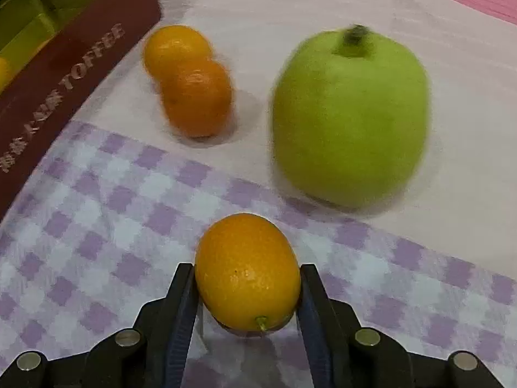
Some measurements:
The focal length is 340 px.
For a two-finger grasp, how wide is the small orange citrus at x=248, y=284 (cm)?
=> 3.3
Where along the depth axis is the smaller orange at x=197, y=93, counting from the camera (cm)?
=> 14.0
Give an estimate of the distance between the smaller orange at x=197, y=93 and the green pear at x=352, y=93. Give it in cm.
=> 7.0
